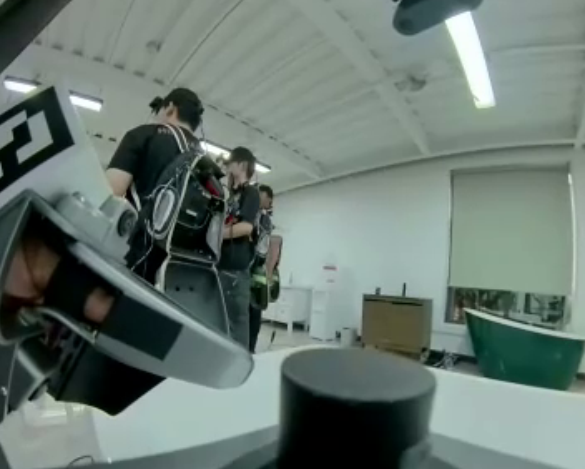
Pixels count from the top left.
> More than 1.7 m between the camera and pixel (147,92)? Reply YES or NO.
YES
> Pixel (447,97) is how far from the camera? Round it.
That's 2.3 m.
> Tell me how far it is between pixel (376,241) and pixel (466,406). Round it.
They're about 3.3 m apart.
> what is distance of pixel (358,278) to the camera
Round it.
It's about 3.7 m away.
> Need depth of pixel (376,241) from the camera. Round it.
Depth: 3.6 m.
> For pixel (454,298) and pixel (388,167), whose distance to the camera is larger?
Pixel (388,167) is the more distant one.
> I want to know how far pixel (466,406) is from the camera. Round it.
About 0.4 m.
